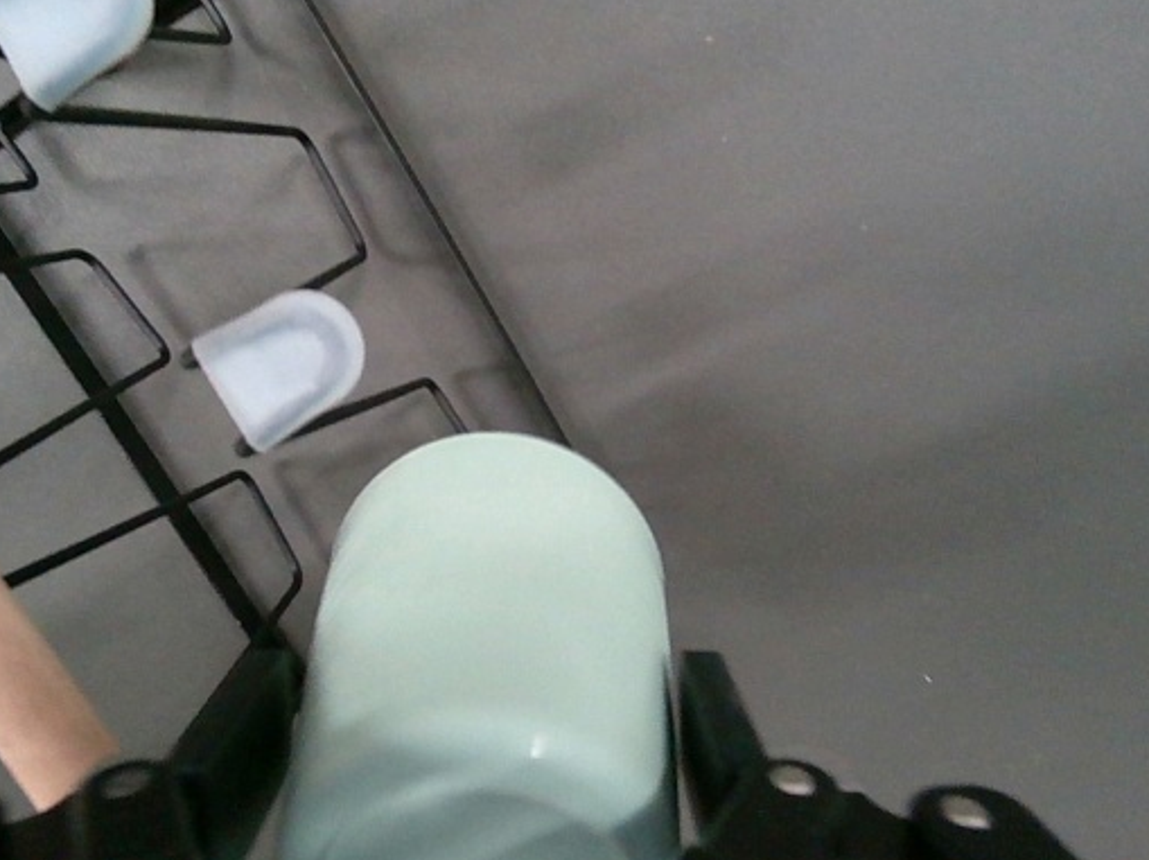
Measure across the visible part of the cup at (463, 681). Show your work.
Actual size ~ 5.6 cm
Edge pixels: (308, 681), (667, 681)
Apparent size = 667 - 308 = 359 px
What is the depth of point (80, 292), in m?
0.291
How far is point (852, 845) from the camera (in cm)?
10.5
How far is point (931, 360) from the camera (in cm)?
28.5
